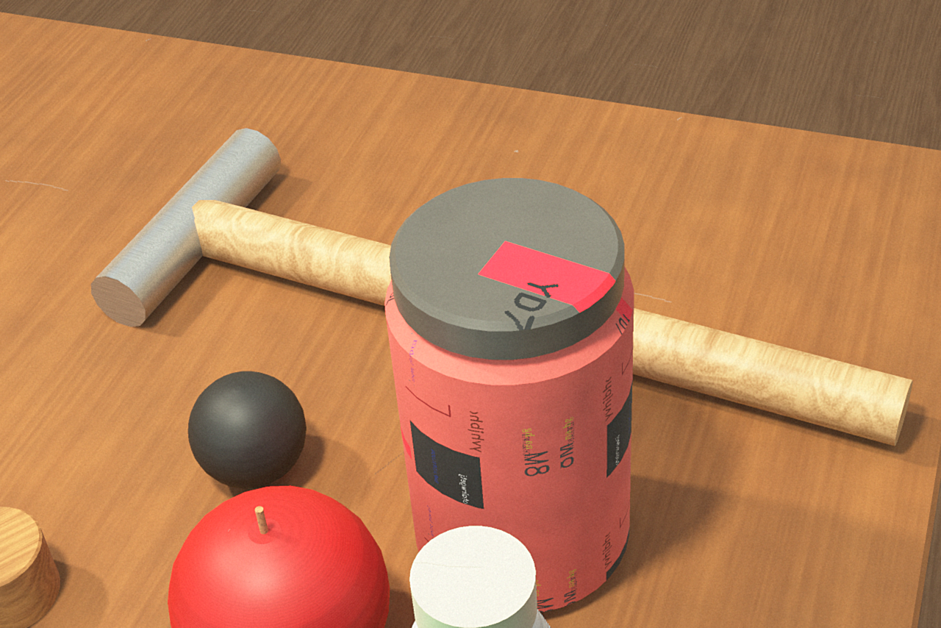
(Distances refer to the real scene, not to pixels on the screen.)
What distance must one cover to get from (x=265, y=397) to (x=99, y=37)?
34.4 centimetres

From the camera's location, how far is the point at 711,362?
0.548 meters

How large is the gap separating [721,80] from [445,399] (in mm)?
1835

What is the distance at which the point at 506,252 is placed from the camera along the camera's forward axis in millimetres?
428

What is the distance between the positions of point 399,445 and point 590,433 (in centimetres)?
13.2

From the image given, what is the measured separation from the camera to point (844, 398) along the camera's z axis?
530 millimetres

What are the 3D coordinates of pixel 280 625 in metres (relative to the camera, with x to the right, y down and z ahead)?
(-0.056, 0.092, 0.434)

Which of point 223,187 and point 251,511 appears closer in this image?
point 251,511

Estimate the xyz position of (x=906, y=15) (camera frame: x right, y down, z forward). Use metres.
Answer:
(0.678, -0.465, 2.285)

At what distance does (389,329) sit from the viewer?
0.439 metres

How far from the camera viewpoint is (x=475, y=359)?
41.8 cm

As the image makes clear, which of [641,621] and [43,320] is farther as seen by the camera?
[43,320]

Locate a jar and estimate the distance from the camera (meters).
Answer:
[517,374], 0.416 meters

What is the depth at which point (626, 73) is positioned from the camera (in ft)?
7.260

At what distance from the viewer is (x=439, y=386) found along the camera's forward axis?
42.5cm

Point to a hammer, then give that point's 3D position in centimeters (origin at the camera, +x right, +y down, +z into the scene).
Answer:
(366, 276), at (-4.2, -1.5, 59.9)

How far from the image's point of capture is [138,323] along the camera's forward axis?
2.002 feet

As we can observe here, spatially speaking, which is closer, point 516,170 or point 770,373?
point 770,373

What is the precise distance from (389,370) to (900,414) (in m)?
0.196
